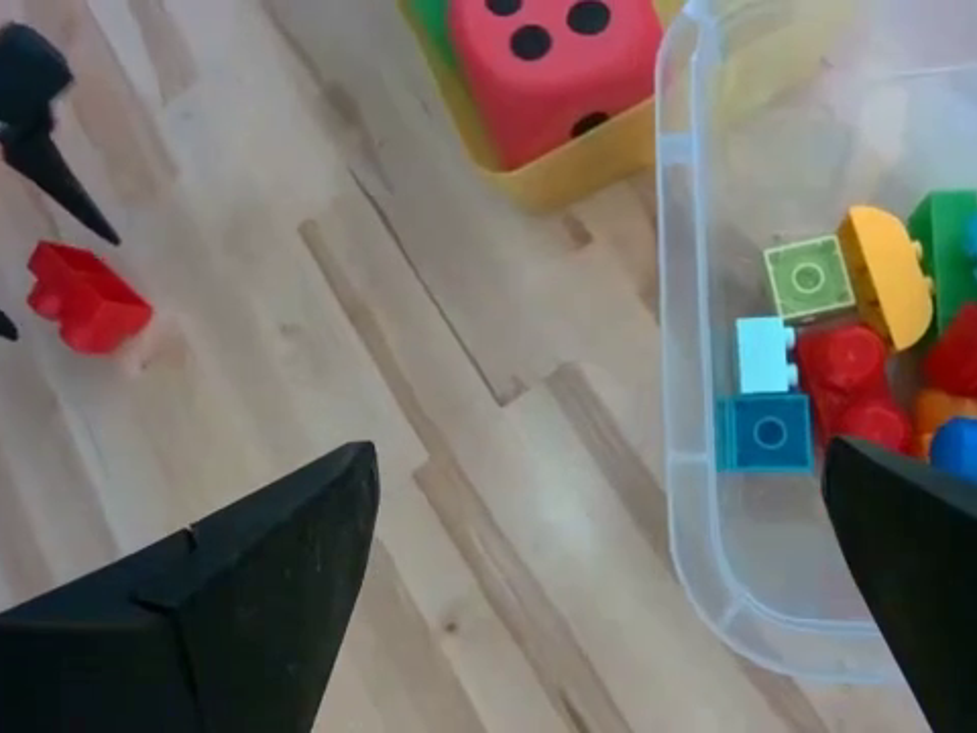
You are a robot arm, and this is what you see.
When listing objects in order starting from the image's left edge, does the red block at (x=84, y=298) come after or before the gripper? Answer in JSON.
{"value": "before"}
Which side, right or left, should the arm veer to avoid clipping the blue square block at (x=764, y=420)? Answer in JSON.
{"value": "left"}
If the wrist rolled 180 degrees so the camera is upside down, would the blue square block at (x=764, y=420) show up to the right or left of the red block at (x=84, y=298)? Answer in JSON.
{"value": "left"}
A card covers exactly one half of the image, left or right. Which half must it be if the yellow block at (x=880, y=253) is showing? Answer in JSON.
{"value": "left"}
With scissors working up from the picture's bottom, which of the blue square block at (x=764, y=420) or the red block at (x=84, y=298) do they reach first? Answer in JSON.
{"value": "the blue square block"}
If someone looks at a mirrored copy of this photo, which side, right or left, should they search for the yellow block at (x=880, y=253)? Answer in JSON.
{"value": "left"}
